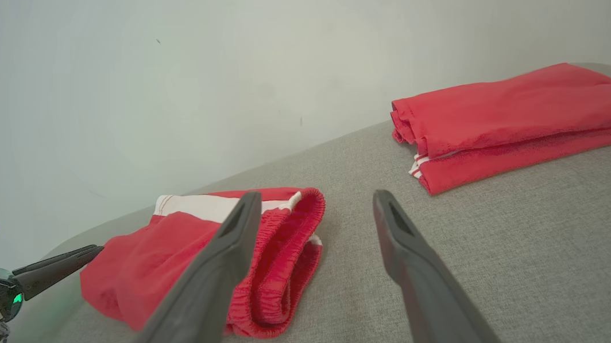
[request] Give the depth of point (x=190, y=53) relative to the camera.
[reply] Looks like 20.9 in.
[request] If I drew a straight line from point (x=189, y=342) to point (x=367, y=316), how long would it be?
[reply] Somewhere around 5.8 in.
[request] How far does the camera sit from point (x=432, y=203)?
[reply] Roughly 8.9 in from the viewpoint.
